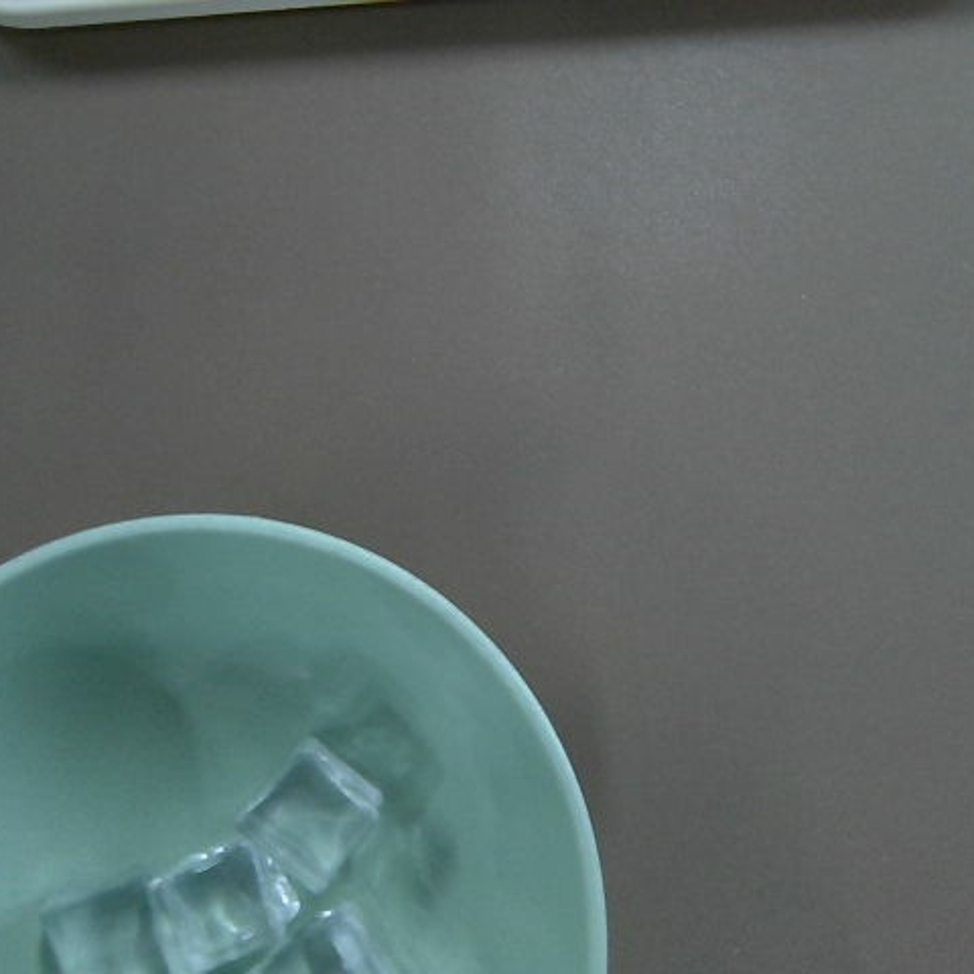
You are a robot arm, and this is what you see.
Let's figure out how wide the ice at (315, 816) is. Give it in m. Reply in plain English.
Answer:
The span of the ice at (315, 816) from edge to edge is 0.022m.
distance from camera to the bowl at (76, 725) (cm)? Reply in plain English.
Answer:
The depth of the bowl at (76, 725) is 19.4cm.
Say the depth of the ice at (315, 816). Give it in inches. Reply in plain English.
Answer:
The ice at (315, 816) has a depth from the camera of 7.9in.
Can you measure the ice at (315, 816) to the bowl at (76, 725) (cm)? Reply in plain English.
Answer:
The bowl at (76, 725) lies at a distance from the ice at (315, 816) of about 5.4cm.
